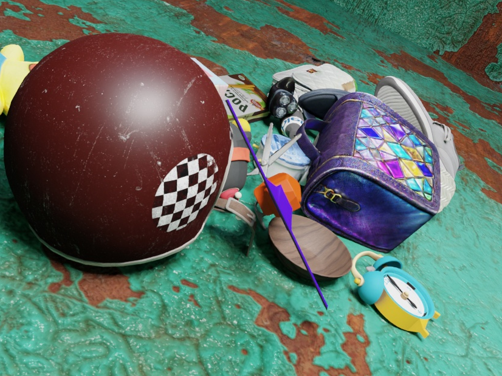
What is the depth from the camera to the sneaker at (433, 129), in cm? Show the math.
Opposite edges: (378, 81), (461, 167)
Real size across the line of sight: about 22.7 cm
Apparent size = sqrt((461 - 378)^2 + (167 - 81)^2) = 120 px
Focal length: about 560 px
Depth = focal length * real size / apparent size = 560 * 22.7 / 120 = 105.9 cm
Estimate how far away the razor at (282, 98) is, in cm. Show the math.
Opposite edges: (282, 78), (282, 118)
Real size across the line of sight: about 7.8 cm
Apparent size = 118 - 78 = 40 px
Depth = focal length * real size / apparent size = 560 * 7.8 / 40 = 109.2 cm
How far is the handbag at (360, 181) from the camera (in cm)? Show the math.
Opposite edges: (368, 94), (368, 247)
Real size across the line of sight: about 23.5 cm
Apparent size = 247 - 94 = 153 px
Depth = focal length * real size / apparent size = 560 * 23.5 / 153 = 86.0 cm
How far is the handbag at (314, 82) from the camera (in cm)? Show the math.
Opposite edges: (272, 84), (346, 72)
Real size across the line of sight: about 16.4 cm
Apparent size = sqrt((346 - 272)^2 + (84 - 72)^2) = 75 px
Depth = focal length * real size / apparent size = 560 * 16.4 / 75 = 122.5 cm
